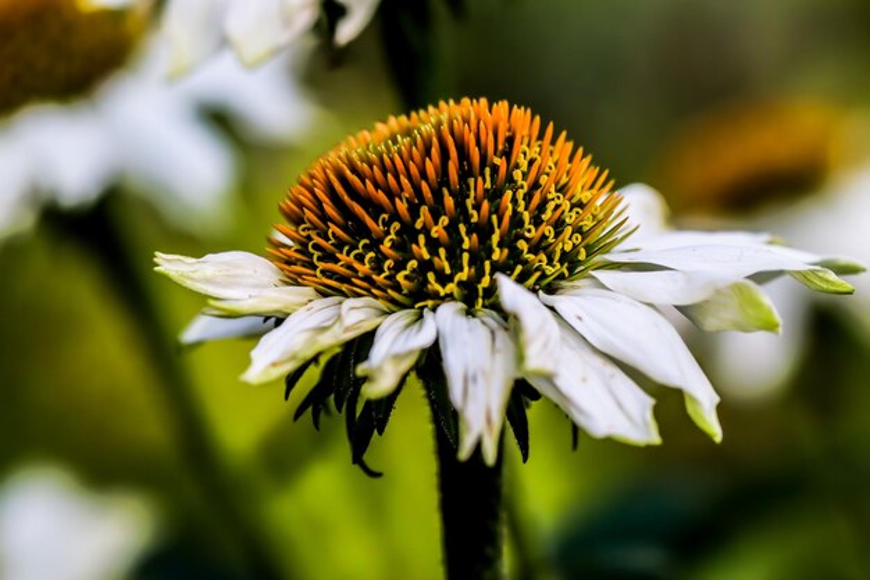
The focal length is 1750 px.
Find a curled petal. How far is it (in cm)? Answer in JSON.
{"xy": [236, 283], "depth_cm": 18.1}
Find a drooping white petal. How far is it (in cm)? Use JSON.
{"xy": [719, 259], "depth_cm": 18.4}
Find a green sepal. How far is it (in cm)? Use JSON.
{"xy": [318, 392], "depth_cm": 17.3}
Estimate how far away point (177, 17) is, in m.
0.210
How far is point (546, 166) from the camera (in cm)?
19.2
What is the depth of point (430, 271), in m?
0.180
